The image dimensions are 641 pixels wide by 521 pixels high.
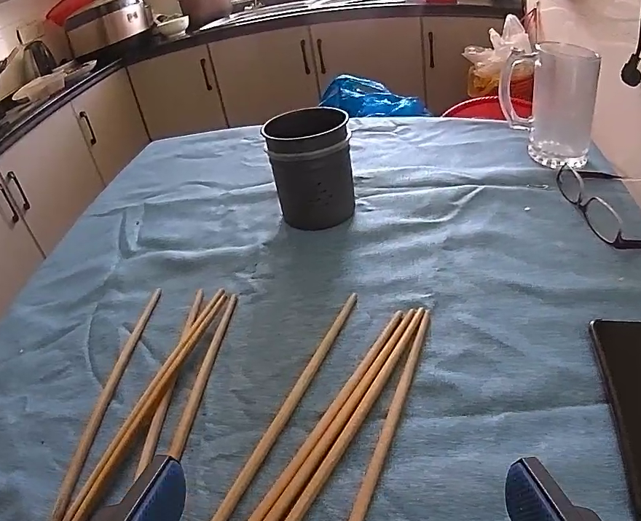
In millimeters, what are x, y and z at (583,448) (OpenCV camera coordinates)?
(164, 111, 225)

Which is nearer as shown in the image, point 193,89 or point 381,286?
point 381,286

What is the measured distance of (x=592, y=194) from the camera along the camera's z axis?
17.26 inches

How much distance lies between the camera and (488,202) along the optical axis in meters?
0.445

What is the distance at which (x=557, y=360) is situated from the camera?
28.3 centimetres

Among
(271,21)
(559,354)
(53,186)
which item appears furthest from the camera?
(271,21)

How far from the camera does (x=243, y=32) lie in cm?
141.7

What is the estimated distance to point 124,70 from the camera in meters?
1.516

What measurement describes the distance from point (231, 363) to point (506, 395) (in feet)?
0.654

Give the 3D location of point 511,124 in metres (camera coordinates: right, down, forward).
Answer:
(0.242, -0.185, 0.526)

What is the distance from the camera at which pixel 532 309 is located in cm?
32.3

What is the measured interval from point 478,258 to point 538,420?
16.6cm

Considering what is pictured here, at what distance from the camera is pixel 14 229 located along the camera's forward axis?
3.422ft

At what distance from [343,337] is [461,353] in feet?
0.288

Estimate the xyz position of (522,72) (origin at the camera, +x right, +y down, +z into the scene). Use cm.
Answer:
(56.3, -56.6, 112.0)

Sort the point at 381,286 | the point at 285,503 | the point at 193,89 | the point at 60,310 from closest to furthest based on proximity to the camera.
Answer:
the point at 285,503 → the point at 381,286 → the point at 60,310 → the point at 193,89

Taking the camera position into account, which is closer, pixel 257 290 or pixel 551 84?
pixel 257 290

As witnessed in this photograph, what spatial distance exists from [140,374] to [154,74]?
155.0 cm

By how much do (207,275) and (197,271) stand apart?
0.015 m

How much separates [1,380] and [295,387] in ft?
0.982

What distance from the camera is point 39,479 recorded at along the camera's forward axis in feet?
0.843

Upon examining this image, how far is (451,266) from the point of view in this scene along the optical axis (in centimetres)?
37.5

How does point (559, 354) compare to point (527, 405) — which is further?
point (559, 354)
